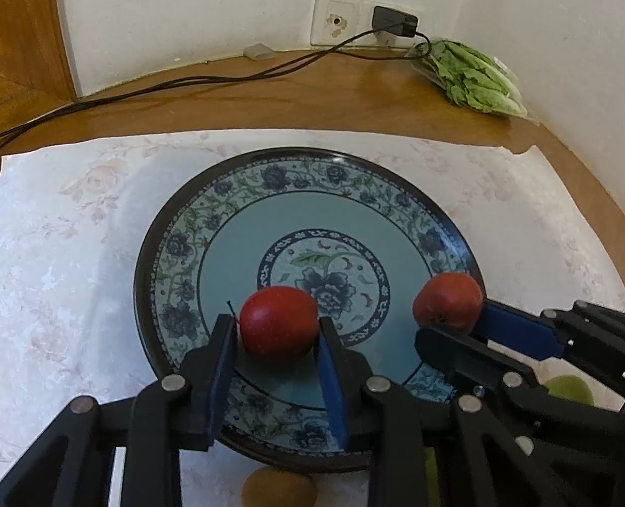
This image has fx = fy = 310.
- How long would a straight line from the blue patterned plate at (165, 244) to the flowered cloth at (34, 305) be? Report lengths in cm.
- It comes to 8.4 cm.
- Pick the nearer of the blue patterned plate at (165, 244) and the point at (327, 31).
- The blue patterned plate at (165, 244) is closer.
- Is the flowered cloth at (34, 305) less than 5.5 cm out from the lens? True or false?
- false
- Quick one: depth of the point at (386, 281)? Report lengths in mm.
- 160 mm or so.
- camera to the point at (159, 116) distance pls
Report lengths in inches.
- Estimated at 9.3 in.
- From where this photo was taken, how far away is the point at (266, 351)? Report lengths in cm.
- It's about 10.5 cm away.
